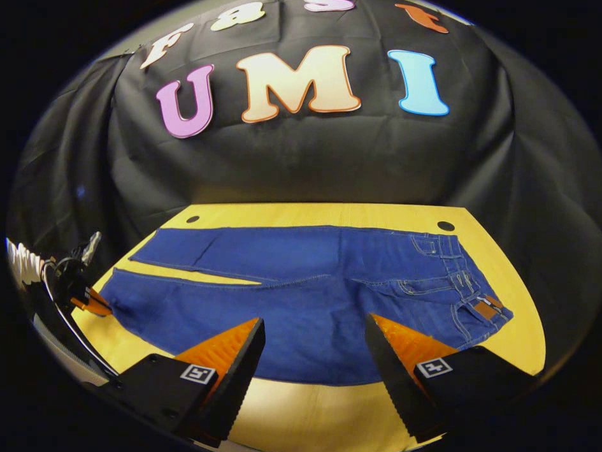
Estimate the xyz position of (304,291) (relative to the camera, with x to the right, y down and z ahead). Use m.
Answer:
(0.006, 0.133, 0.352)

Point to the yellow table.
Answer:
(515, 342)

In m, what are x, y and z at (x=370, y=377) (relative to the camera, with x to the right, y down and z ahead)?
(0.091, 0.233, 0.192)

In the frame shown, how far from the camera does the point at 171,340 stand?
0.849ft

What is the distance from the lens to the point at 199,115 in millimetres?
594

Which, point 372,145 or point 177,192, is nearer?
point 372,145

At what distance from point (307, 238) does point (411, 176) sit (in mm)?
433

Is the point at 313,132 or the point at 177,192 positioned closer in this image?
the point at 313,132

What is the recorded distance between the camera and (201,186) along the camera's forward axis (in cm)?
77.1

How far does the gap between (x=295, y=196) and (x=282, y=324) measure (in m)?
0.53

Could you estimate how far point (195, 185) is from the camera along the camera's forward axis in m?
0.77

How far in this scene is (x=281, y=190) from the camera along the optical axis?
2.386ft

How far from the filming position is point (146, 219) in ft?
3.06

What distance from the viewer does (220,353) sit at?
0.09 meters

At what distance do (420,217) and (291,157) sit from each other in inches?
18.78

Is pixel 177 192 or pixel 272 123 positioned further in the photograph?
pixel 177 192

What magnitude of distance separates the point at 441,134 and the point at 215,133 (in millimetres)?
783

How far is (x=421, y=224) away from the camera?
0.54m
